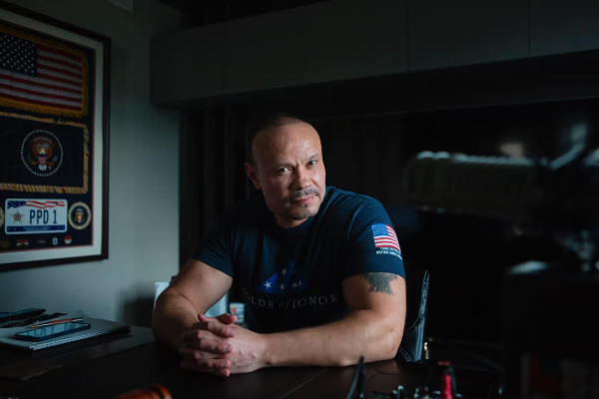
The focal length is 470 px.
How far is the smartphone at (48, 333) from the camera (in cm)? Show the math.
Opposite edges: (18, 339), (88, 323)
Actual span across the view ≈ 18.5 cm
Span in pixels = √((88 − 18)² + (339 − 323)²) = 72 px
Distance = focal length × actual span / span in pixels = 470 × 18.5 / 72 = 120.8 cm
